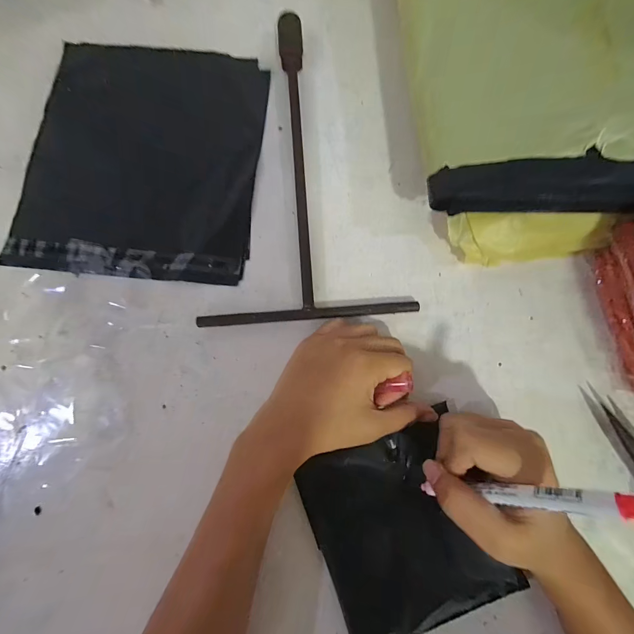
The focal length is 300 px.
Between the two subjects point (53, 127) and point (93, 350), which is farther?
point (53, 127)

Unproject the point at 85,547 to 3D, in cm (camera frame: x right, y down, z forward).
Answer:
(-16.8, 16.8, 23.1)

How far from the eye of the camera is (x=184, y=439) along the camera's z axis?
24.6 cm

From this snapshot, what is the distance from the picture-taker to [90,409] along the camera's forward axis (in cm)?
24.9

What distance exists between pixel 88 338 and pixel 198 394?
0.104 meters

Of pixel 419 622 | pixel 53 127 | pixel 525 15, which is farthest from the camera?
pixel 53 127

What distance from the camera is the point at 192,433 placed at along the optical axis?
0.246 metres

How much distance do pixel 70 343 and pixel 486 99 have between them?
1.278 ft

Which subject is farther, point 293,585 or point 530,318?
point 530,318

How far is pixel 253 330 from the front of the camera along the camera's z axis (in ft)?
0.840

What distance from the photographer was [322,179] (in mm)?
274

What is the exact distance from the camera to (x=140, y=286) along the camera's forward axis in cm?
26.1

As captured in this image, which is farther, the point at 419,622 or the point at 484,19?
the point at 484,19

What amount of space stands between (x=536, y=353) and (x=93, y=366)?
1.202ft

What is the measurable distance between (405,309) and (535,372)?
11.8 cm

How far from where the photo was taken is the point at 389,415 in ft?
0.685

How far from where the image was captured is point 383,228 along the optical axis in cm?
26.7

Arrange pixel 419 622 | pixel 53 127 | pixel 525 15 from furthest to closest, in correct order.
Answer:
pixel 53 127 → pixel 525 15 → pixel 419 622

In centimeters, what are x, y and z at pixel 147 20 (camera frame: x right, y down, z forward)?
(-17.5, -30.9, 31.4)

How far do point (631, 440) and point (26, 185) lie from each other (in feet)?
1.803

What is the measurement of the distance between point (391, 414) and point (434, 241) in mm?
157

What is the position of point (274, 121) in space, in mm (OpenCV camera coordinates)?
(-39, -189, 288)

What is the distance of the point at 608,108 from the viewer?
20.8 cm
